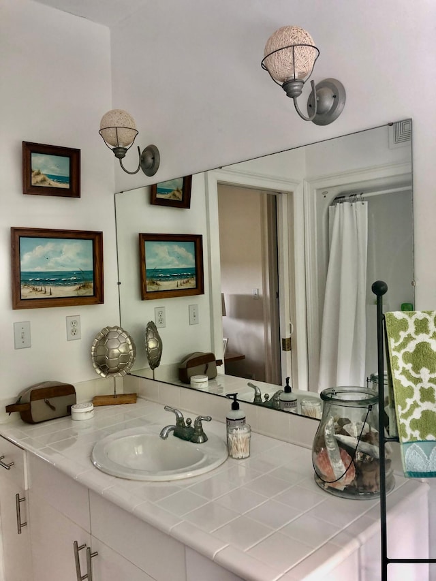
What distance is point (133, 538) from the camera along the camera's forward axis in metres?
1.24

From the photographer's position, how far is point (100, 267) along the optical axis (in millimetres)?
2244

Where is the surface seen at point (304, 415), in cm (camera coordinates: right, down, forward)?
(28, 40, 158)

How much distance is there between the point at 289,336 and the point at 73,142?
1324mm

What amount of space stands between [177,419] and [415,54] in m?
1.30

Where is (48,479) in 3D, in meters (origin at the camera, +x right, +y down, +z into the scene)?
(-0.55, 0.61, 1.58)

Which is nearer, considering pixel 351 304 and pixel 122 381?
pixel 351 304

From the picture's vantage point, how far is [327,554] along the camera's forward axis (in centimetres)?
100

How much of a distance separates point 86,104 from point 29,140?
35cm

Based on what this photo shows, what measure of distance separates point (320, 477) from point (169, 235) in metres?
1.18

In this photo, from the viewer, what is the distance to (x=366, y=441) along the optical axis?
1226 mm

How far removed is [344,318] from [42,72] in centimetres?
163

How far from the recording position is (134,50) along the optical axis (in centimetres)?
218

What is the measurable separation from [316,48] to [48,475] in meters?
1.51

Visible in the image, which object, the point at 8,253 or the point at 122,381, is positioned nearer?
the point at 8,253

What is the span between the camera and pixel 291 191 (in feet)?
5.18

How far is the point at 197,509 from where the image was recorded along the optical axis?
47.1 inches

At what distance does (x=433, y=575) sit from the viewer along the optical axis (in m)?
1.26

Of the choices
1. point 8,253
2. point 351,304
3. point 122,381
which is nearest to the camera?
point 351,304

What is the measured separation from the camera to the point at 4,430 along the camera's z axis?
1858 mm

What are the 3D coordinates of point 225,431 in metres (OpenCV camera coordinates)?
(0.03, 0.50, 1.73)

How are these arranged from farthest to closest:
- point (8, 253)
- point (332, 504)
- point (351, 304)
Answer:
point (8, 253) → point (351, 304) → point (332, 504)

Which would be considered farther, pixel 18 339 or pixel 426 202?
pixel 18 339
